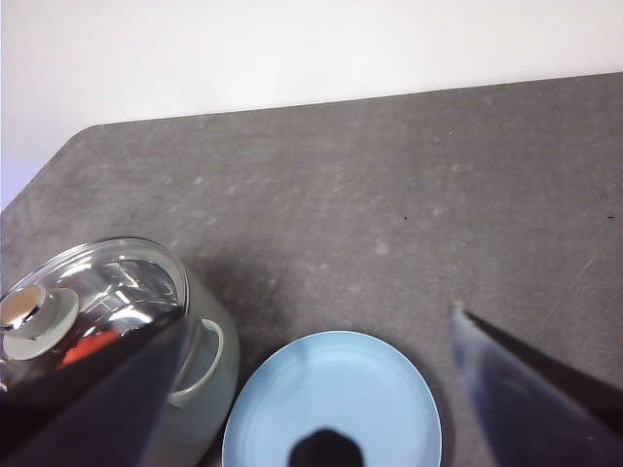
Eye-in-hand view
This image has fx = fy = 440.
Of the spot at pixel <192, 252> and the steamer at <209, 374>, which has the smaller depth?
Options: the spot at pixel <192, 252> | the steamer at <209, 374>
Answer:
the steamer at <209, 374>
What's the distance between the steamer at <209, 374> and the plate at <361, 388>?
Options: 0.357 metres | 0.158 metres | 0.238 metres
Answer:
0.158 metres
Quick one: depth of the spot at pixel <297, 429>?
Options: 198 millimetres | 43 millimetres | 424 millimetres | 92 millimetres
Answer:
424 millimetres
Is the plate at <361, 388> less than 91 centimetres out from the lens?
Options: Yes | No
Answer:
Yes
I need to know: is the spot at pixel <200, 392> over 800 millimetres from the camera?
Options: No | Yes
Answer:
No
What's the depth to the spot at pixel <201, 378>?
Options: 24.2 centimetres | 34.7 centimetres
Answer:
34.7 centimetres
